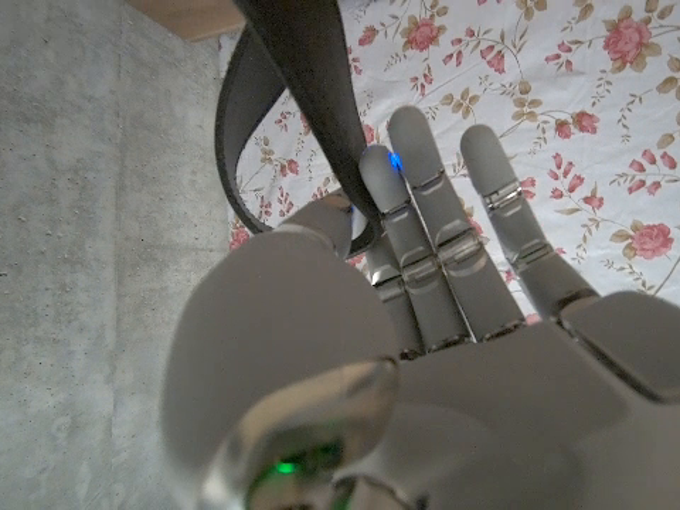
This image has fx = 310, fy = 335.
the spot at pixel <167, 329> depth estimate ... 89.5 centimetres
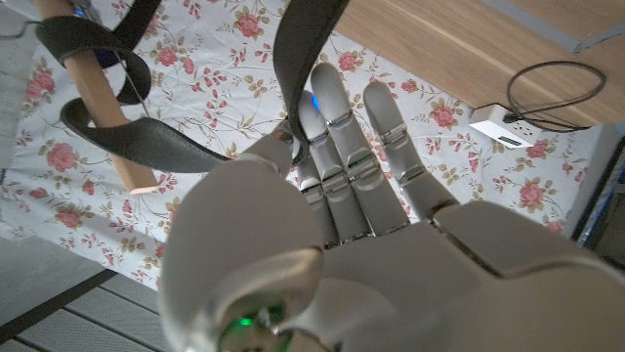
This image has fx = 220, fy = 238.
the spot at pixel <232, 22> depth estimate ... 59.8 centimetres
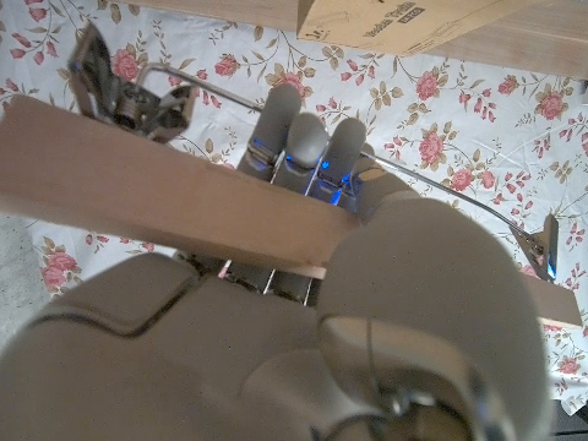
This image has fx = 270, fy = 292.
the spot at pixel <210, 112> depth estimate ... 54.2 centimetres
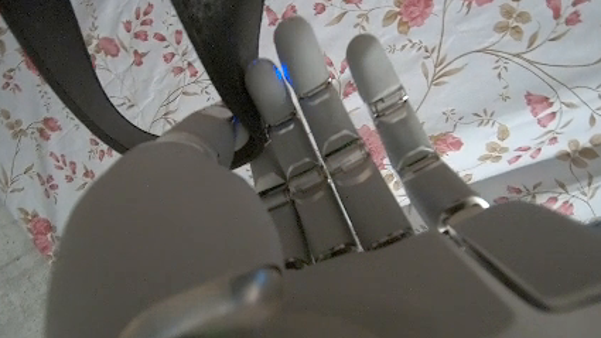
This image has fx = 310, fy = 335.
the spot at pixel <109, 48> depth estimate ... 54.7 centimetres
